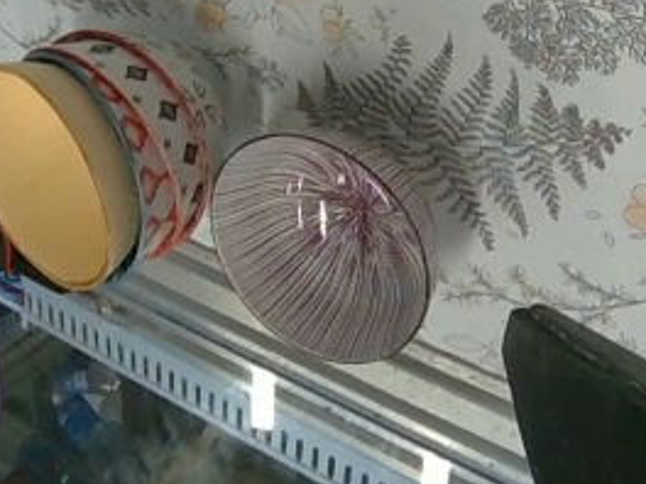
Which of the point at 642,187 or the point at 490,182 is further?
the point at 490,182

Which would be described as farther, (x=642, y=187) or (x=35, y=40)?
(x=35, y=40)

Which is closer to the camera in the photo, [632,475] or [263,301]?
[632,475]

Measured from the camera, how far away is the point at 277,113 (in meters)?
0.483

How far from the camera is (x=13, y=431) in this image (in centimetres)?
78.5

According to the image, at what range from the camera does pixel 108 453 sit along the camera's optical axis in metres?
0.714

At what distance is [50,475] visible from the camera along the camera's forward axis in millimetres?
779

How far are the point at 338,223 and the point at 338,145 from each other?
8.2 centimetres

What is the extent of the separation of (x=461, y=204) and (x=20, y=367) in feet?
1.395

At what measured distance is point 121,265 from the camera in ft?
1.469

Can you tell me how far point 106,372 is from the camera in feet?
2.200

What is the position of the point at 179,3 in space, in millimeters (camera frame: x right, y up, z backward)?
(-74, 124, -484)

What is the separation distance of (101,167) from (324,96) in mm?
118

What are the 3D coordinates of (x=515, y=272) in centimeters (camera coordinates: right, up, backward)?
(8.7, -1.3, -45.2)

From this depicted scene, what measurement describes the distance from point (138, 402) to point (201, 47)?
28.0 cm

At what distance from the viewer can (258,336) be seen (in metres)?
0.567

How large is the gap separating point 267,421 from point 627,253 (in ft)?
0.857

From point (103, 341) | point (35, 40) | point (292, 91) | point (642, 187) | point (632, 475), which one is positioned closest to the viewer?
point (632, 475)

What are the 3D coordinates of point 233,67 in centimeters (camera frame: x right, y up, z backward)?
(-4.6, 9.0, -48.4)

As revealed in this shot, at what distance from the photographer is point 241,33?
472 mm

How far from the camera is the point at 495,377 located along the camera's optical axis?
19.17 inches

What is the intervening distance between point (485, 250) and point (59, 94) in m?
0.206

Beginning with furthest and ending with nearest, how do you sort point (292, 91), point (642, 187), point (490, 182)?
point (292, 91), point (490, 182), point (642, 187)
